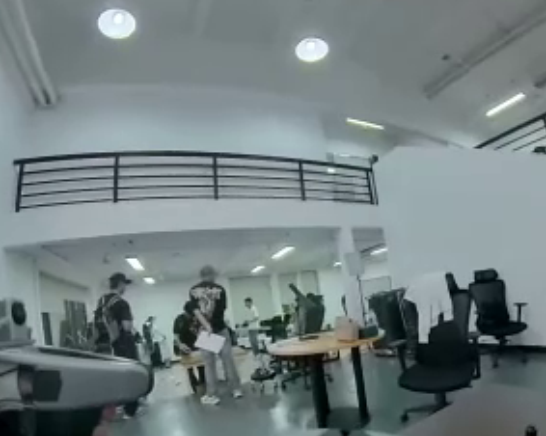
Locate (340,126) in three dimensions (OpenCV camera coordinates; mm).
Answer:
(1543, -2256, 7013)

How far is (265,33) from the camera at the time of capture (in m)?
5.182

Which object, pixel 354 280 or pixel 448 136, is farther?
pixel 448 136

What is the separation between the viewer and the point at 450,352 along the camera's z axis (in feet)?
5.454

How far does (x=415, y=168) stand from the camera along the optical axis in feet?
14.257

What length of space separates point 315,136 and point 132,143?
318.9 cm

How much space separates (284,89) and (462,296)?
5.057 metres

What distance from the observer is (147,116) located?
4.928 m

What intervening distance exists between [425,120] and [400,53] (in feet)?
6.450

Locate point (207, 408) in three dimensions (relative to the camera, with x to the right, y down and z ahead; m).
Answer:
(-0.861, 2.106, 2.944)

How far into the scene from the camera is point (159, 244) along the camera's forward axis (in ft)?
15.945

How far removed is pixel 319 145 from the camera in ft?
18.668

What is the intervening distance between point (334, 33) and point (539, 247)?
16.366ft

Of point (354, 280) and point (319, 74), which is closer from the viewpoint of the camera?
point (354, 280)

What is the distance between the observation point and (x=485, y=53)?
498.6 centimetres

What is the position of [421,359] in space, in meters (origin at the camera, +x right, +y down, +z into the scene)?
(1.091, 1.044, 1.800)

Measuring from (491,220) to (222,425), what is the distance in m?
3.908

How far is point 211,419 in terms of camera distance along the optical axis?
256.3 centimetres

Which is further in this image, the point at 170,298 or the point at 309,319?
the point at 170,298

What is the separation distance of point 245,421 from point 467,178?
4.019 m

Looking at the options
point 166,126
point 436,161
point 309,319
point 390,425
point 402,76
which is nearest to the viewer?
point 390,425

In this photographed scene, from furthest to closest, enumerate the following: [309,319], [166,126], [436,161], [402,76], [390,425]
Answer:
[402,76] → [166,126] → [436,161] → [309,319] → [390,425]

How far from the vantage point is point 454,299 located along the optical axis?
1.798 meters
